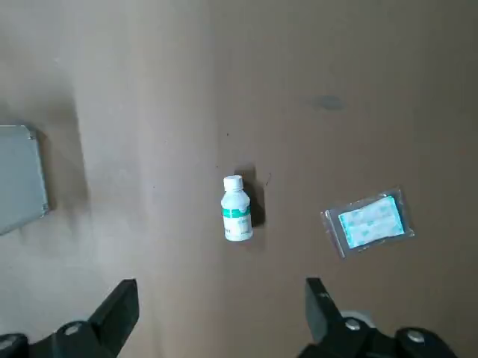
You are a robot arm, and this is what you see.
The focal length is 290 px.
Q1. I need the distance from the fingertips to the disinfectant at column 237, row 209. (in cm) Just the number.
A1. 28.8

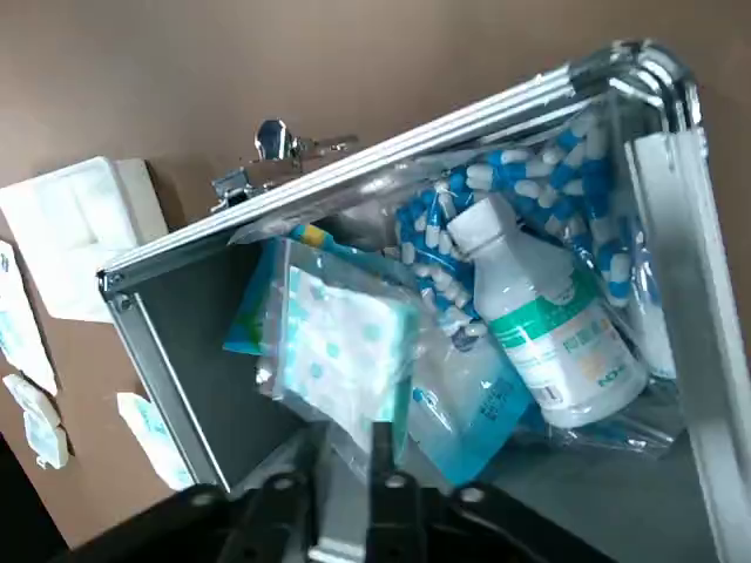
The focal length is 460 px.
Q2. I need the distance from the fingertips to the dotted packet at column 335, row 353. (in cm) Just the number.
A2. 4.9

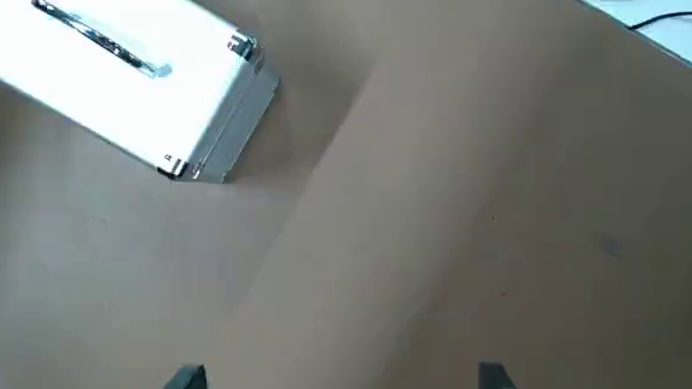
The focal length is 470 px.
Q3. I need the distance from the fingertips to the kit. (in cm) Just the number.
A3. 40.5

